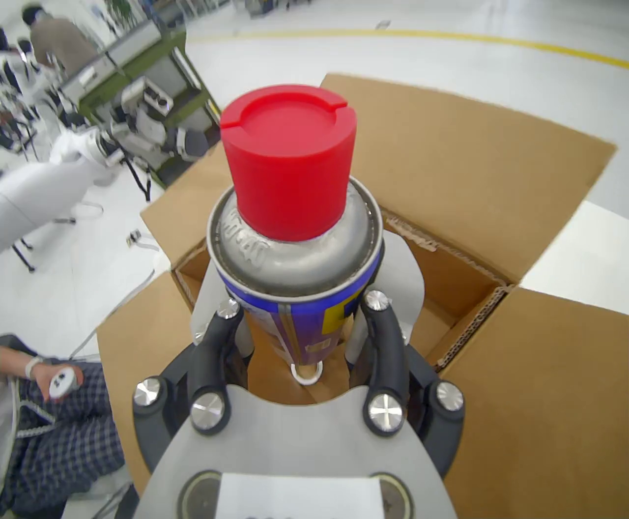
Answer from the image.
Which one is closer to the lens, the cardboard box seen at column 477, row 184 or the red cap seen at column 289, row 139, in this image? the red cap
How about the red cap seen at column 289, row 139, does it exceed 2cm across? yes
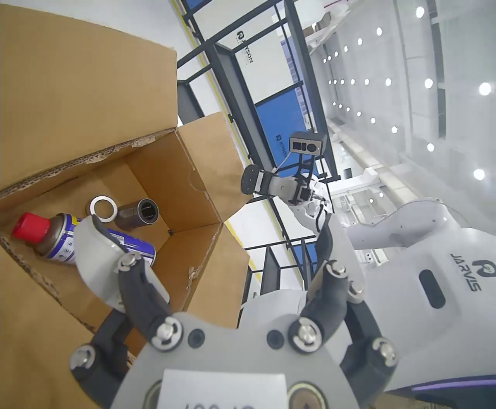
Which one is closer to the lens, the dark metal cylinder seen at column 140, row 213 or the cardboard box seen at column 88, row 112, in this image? the cardboard box
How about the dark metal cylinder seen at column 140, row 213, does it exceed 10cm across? no
